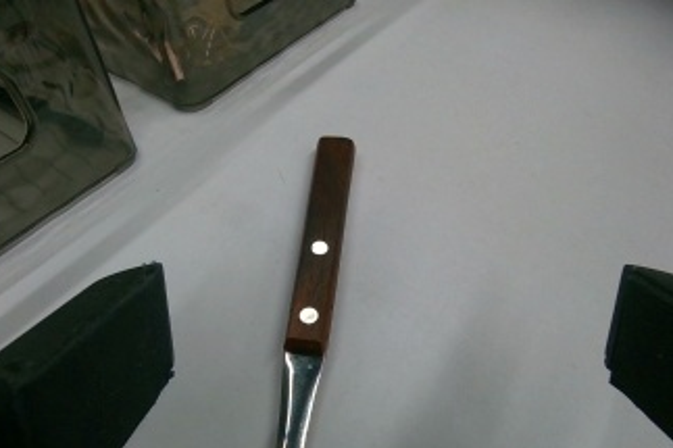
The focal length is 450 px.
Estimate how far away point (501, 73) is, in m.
0.251
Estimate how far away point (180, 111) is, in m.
0.215
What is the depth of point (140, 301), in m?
0.077
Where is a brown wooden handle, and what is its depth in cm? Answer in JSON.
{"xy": [309, 324], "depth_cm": 14.2}
